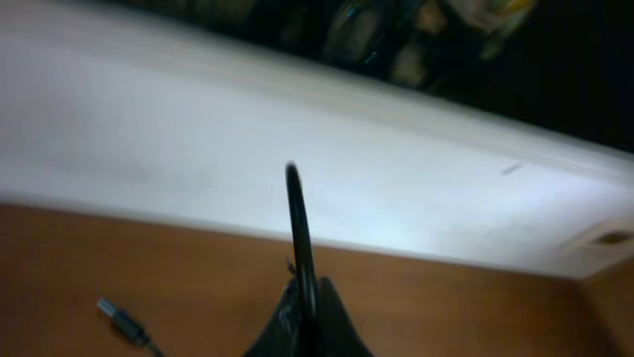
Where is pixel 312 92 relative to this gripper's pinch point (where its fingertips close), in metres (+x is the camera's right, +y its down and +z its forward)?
(-0.007, -0.155, 0.358)

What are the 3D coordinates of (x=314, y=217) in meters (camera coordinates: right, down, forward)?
(-0.008, 0.083, 0.684)

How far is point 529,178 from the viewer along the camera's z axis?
0.616m

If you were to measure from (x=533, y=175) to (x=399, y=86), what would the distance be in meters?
0.321

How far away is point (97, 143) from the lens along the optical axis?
1.655 ft

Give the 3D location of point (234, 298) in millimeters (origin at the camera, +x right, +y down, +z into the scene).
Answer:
(-159, 227, 605)

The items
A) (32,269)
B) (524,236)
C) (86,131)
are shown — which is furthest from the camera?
(524,236)

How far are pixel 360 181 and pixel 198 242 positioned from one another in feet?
1.150

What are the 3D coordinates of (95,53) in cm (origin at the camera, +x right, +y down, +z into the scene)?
(-27.7, -15.6, 39.6)

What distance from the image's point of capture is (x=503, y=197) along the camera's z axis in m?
0.657

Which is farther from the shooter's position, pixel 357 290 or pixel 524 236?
pixel 524 236

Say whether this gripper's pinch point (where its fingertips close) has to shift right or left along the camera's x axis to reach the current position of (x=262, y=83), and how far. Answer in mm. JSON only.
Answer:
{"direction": "left", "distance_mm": 76}

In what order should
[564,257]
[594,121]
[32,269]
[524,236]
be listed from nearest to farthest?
[32,269] < [594,121] < [524,236] < [564,257]

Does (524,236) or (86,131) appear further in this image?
(524,236)

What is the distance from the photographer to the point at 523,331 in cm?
77.7

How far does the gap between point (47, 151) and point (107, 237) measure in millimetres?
184

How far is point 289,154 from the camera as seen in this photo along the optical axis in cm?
54.1

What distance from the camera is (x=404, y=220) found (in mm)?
706

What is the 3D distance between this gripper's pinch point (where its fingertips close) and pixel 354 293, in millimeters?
644

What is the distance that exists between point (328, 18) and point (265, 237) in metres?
0.457

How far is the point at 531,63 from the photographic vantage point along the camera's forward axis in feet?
1.899

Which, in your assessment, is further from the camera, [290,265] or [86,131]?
[290,265]

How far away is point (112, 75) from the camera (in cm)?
41.9

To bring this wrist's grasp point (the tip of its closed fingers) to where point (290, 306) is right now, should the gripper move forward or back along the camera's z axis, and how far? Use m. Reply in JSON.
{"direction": "back", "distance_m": 0.023}

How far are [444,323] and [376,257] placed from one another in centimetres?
20.5

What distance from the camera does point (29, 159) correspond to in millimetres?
524

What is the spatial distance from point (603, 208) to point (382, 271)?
504 mm
